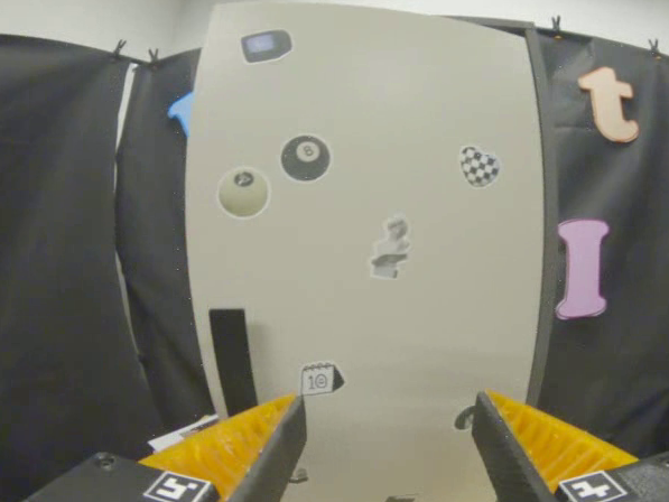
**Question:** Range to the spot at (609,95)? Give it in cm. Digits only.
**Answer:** 70.0

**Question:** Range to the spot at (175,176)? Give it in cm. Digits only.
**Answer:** 98.3

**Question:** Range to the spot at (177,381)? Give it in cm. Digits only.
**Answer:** 102.3

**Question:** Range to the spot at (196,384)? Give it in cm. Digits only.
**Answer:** 100.8

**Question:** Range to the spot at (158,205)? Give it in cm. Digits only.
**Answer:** 99.3

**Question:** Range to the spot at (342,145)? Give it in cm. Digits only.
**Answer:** 30.8

